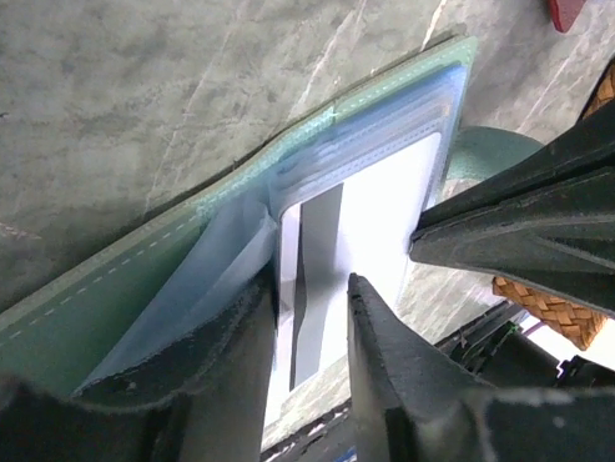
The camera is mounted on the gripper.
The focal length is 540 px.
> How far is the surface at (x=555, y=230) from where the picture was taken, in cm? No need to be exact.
15 cm
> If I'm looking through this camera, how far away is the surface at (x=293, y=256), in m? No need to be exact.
0.14 m
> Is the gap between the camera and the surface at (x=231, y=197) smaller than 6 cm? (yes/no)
No
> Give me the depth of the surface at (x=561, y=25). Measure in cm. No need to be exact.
20 cm
